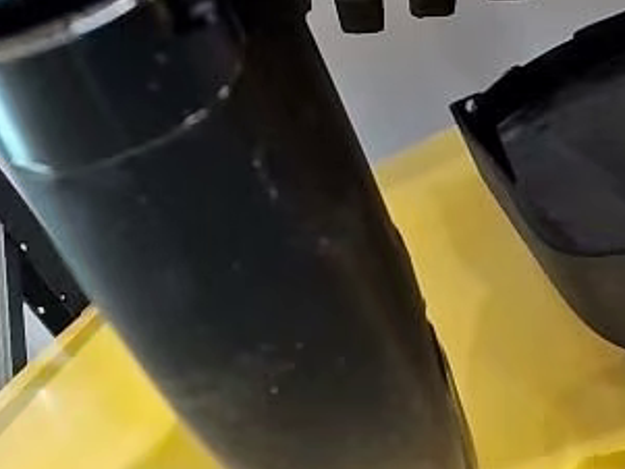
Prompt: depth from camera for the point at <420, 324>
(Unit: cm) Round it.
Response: I'd say 8 centimetres.

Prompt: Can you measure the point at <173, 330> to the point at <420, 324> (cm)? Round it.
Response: Estimated: 3 centimetres.

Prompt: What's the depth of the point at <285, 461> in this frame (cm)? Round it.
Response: Estimated at 8 centimetres.

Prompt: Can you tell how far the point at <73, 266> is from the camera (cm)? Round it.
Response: About 7 centimetres.

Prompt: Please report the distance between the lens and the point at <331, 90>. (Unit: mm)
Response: I'd say 68 millimetres.

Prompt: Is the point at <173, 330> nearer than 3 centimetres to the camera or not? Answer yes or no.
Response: no

